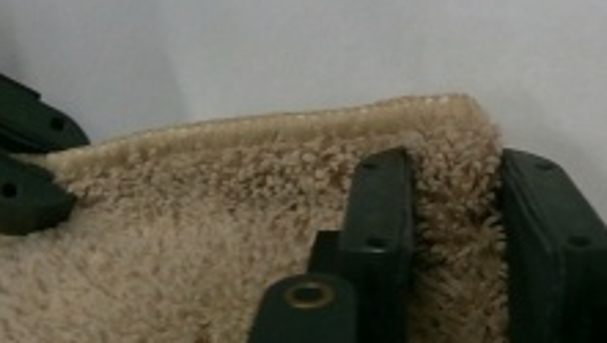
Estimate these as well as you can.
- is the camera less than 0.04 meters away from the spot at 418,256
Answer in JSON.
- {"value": false}
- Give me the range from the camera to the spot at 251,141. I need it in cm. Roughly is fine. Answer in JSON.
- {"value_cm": 11}
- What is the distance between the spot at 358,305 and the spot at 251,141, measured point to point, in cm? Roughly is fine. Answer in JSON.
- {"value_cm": 5}
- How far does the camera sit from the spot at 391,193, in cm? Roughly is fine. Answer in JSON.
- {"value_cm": 9}
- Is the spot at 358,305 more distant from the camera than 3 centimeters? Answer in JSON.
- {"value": true}
